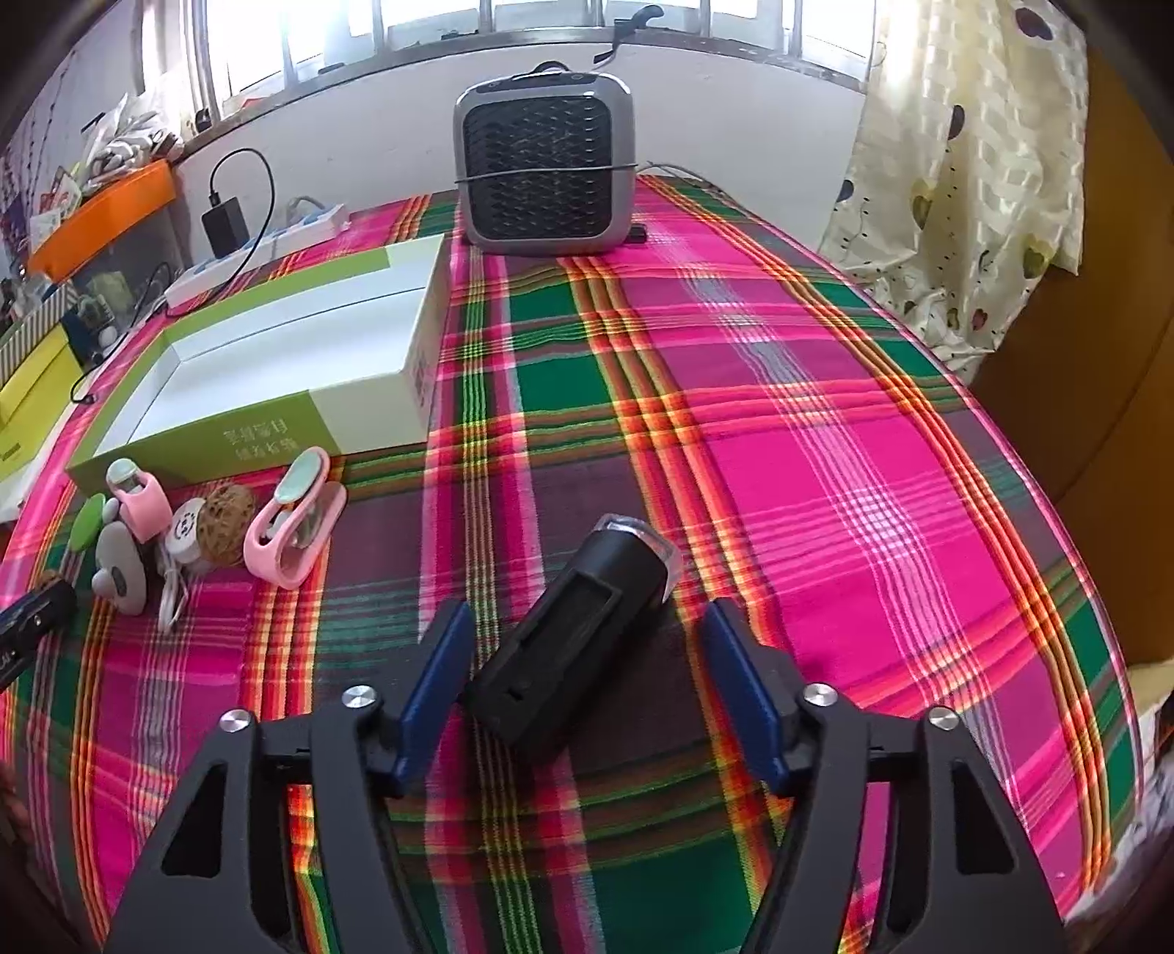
With the black flashlight as the reference, the green-and-white box at column 352, row 430 lies to the left in the picture.
In image terms, the vertical direction the black flashlight must move to reach the green-and-white box at column 352, row 430 is up.
the depth move for the black flashlight to reach the green-and-white box at column 352, row 430, relative to the camera, is farther
